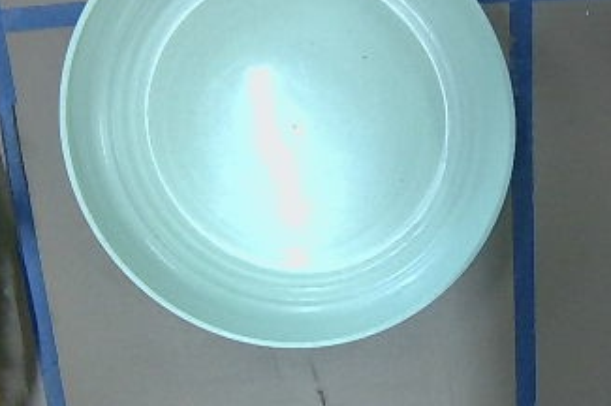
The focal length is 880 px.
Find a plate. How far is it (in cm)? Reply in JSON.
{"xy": [286, 108], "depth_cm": 39.1}
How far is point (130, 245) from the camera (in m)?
0.395
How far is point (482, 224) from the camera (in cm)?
38.4
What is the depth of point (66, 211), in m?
0.417
